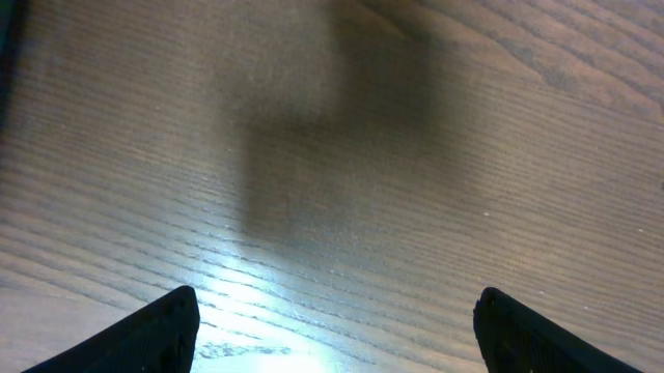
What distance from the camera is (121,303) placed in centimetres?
17.2

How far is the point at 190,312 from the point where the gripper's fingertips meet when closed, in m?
0.040

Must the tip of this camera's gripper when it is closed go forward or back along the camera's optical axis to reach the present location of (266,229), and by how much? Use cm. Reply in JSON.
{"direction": "forward", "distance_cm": 8.5}

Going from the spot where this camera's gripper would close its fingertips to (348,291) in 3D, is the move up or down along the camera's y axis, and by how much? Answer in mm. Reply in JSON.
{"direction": "down", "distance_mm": 24}

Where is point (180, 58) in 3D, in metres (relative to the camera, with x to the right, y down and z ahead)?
(-0.080, -0.067, 0.173)

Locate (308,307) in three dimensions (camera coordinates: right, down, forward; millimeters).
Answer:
(-14, 66, 184)

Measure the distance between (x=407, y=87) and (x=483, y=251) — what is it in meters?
0.105

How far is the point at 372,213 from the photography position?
0.188m

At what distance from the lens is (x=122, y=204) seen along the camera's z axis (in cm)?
17.1

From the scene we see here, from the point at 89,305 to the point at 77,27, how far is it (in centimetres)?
14.1

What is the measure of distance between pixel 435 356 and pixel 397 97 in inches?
5.91

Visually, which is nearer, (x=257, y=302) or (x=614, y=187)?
(x=257, y=302)

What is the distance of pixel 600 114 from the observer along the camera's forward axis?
205 mm

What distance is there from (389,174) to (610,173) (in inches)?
5.55

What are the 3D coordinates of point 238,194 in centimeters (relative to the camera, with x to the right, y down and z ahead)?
(-5.1, 0.4, 17.8)

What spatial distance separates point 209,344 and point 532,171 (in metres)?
0.208

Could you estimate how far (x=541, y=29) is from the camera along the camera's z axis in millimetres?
199

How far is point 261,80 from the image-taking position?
17.9 centimetres

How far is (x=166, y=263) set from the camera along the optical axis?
17.4cm

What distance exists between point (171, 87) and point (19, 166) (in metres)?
0.083

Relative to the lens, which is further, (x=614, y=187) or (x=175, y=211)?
(x=614, y=187)

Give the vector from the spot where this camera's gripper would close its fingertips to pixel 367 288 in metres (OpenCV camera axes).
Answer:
(0.019, 0.023, 0.093)

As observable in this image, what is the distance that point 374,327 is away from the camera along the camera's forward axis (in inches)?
7.43

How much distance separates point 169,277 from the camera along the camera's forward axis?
0.572 feet
